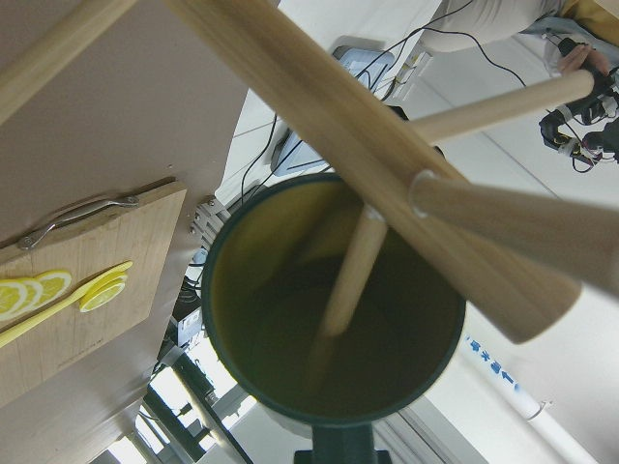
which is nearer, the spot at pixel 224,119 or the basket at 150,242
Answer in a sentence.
I don't see any basket in this image.
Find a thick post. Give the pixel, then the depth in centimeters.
320,107, 13.1 cm
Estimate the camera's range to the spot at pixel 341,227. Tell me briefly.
Depth: 17.1 cm.
